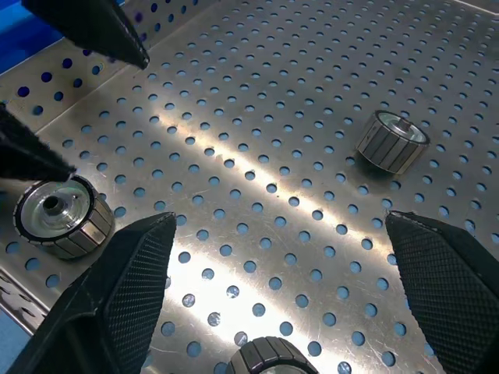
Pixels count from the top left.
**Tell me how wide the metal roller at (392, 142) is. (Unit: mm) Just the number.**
36

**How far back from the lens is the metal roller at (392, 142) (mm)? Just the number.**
185

